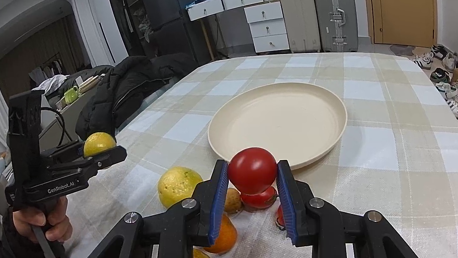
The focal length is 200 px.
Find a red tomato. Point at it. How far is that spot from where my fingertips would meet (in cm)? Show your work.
Where the fingertips would meet: at (252, 172), depth: about 12.9 cm
Red tomato: at (254, 168), depth: about 10.8 cm
Ahead = object depth - fingertip depth = 10.8 - 12.9 = -2.1 cm
Right of the fingertips: about 0.1 cm
Down from the fingertips: about -0.9 cm
Straight-line distance = sqrt(ahead^2 + right^2 + down^2) = sqrt((-2.1)^2 + 0.1^2 + (-0.9)^2) = 2.3 cm
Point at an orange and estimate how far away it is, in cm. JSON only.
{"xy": [225, 241], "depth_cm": 14.4}
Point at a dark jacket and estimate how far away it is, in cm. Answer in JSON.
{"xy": [121, 92], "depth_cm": 69.3}
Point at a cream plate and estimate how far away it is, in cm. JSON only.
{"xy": [296, 120], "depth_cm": 29.6}
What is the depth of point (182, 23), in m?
1.971
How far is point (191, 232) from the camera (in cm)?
6.3
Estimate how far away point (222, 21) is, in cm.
219.6
